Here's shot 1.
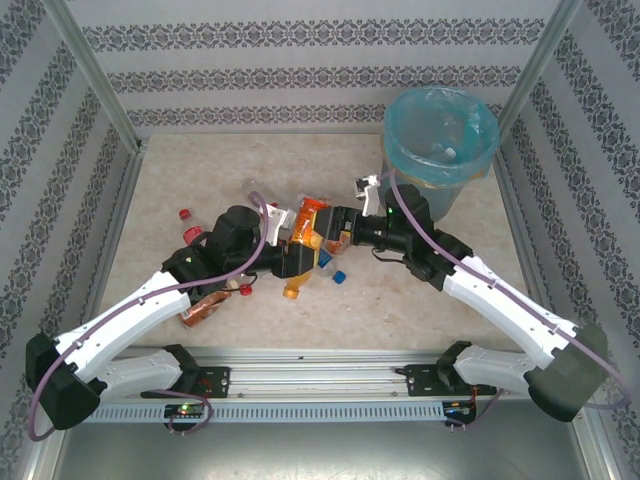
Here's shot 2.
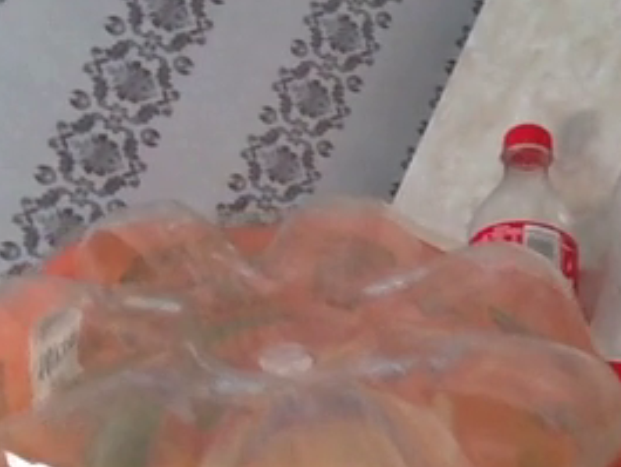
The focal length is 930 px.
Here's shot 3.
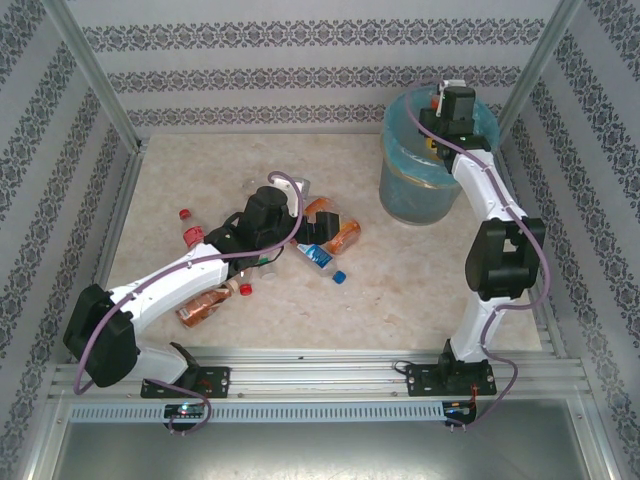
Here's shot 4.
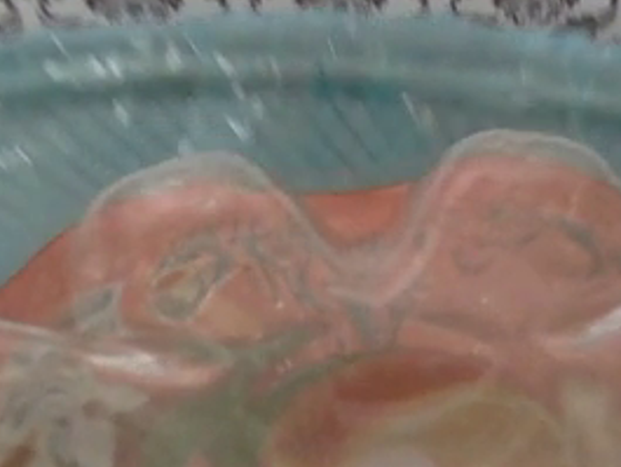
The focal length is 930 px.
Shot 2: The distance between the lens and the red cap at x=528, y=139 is 54 cm.
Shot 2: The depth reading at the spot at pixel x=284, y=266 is 9 cm.
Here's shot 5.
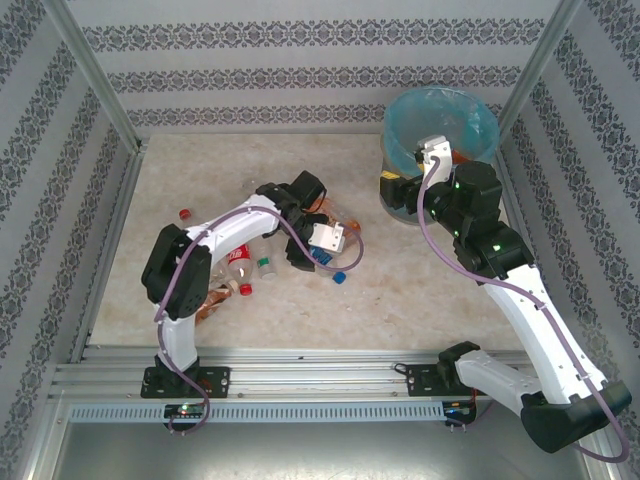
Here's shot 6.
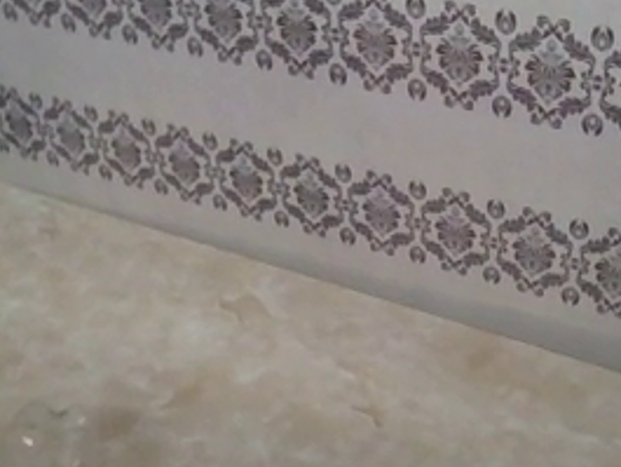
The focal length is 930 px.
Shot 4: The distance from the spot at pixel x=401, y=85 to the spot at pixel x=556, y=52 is 2 cm.
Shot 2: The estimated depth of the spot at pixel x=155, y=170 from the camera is 72 cm.
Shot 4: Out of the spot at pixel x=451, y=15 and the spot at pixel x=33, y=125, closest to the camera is the spot at pixel x=33, y=125.
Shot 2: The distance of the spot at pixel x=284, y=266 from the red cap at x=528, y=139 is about 47 cm.
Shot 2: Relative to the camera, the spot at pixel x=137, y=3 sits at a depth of 71 cm.
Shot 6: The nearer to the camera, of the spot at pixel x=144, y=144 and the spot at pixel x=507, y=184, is the spot at pixel x=507, y=184.
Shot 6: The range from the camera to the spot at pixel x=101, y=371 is 68 cm.
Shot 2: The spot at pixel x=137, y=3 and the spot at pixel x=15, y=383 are 66 cm apart.
